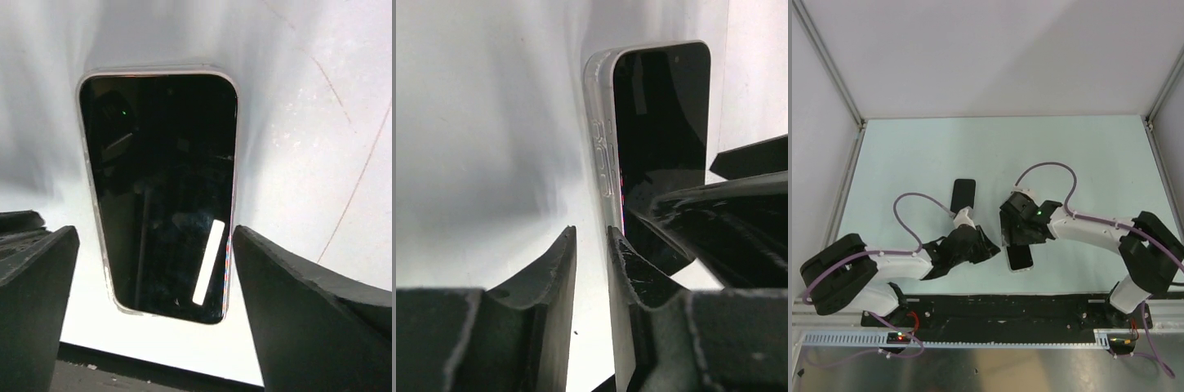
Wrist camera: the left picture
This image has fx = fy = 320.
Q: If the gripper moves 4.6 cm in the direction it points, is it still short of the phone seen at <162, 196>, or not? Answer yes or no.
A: No.
